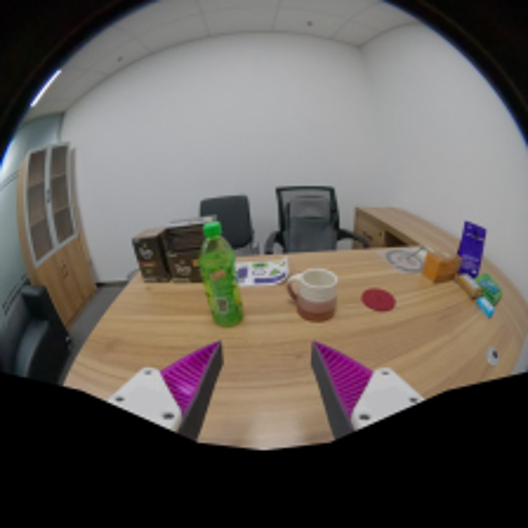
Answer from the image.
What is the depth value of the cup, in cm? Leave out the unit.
37.2
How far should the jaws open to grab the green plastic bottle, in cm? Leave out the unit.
5.4
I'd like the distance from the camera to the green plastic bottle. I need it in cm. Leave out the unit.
33.6
